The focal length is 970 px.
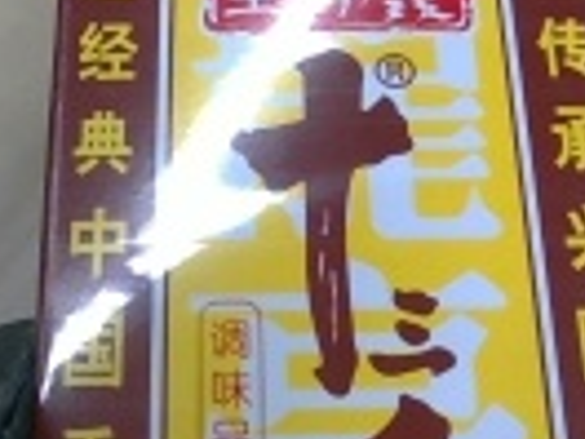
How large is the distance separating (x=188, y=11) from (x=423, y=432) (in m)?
0.046

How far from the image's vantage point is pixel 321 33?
0.307 ft

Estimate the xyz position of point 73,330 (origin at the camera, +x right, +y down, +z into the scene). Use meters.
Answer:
(-0.018, 0.009, 0.080)

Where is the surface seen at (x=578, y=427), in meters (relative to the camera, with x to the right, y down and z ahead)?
(0.023, 0.017, 0.078)

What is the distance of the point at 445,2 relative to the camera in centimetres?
9.6

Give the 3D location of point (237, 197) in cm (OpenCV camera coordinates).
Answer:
(-0.5, -0.2, 8.6)

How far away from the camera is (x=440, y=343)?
8.0 centimetres

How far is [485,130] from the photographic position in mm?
90

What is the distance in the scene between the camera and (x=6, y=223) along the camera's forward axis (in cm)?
16.8

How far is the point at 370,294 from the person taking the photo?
0.082 metres

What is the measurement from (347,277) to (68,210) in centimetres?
2.5

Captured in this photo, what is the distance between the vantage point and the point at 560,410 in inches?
3.08

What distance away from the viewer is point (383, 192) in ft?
0.283

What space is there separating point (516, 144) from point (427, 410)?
1.04 inches

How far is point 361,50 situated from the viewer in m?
0.093

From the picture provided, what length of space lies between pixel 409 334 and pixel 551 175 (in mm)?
20
